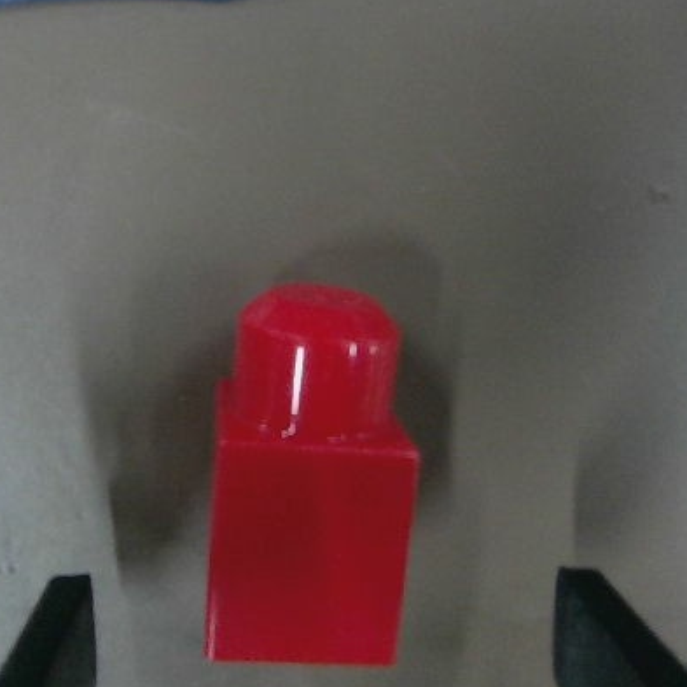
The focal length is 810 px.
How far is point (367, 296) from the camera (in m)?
0.149
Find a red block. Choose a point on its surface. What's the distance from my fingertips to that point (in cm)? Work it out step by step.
Where the fingertips would meet: at (320, 595), depth ≈ 16.0 cm
Red block: at (317, 464), depth ≈ 12.3 cm
Forward = object depth − fingertip depth = 12.3 − 16.0 = -3.7 cm
Right of the fingertips ≈ -0.3 cm
Down from the fingertips ≈ -3.3 cm
Distance = √(forward² + right² + down²) = √((-3.7)² + (-0.3)² + (-3.3)²) = 5.0 cm
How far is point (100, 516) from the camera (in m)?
0.156
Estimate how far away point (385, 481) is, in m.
0.124
